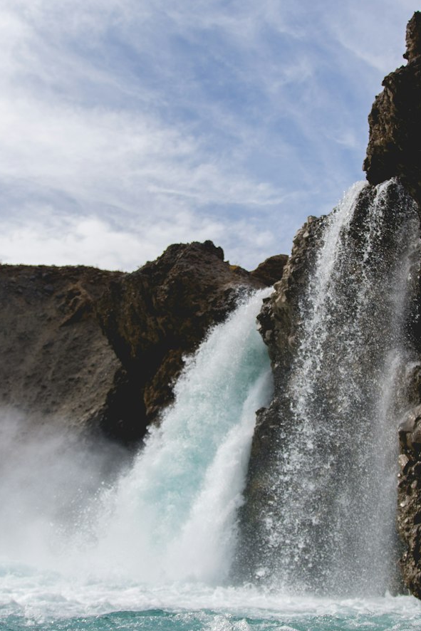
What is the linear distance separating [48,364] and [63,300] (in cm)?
436

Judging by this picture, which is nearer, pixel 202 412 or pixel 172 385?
pixel 202 412

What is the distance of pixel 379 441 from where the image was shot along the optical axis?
47.5ft

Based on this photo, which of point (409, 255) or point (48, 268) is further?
point (48, 268)

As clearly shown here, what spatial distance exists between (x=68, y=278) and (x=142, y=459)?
59.0 ft

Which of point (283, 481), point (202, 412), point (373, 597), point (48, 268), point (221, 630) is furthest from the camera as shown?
point (48, 268)

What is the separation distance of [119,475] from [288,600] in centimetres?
1416

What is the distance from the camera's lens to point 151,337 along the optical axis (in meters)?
25.3

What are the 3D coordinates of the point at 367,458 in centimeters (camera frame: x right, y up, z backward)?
(315, -287, -1460)

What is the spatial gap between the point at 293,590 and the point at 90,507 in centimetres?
1174

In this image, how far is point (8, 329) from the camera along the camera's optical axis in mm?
36068

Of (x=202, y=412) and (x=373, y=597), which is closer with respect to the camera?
(x=373, y=597)

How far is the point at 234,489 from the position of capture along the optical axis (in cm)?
1732

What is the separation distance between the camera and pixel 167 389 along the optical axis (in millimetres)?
24120

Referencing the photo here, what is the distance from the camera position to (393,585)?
13097 millimetres

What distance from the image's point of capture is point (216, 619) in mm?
9733

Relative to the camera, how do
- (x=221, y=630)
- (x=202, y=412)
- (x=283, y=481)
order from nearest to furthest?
(x=221, y=630) < (x=283, y=481) < (x=202, y=412)

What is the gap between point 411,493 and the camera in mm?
12585

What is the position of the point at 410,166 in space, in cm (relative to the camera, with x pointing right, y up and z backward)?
(372, 277, -1355)

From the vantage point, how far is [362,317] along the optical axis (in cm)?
1551

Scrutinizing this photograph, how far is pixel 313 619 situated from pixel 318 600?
3.15 m

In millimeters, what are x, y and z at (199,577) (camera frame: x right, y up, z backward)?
(-246, -5789, -16193)

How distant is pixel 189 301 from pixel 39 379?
38.9 feet
